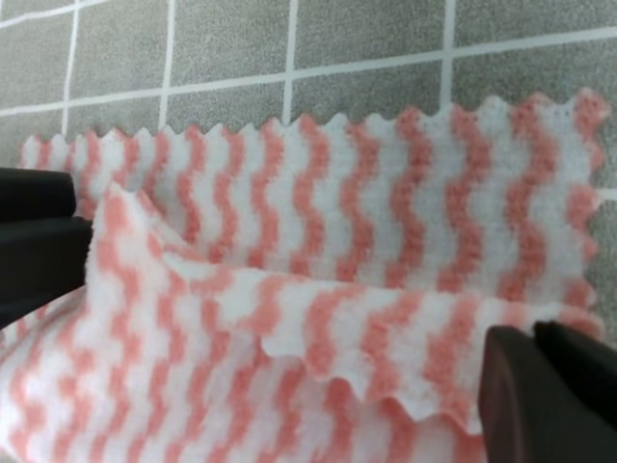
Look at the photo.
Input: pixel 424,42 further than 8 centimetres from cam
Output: yep
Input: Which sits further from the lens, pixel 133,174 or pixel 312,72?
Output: pixel 133,174
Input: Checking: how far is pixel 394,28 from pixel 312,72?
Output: ~2.7 centimetres
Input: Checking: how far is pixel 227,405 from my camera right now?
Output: ~15.9 centimetres
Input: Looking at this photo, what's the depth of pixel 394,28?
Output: ~16.9 centimetres
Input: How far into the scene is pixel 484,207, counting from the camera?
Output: ~15.0 centimetres
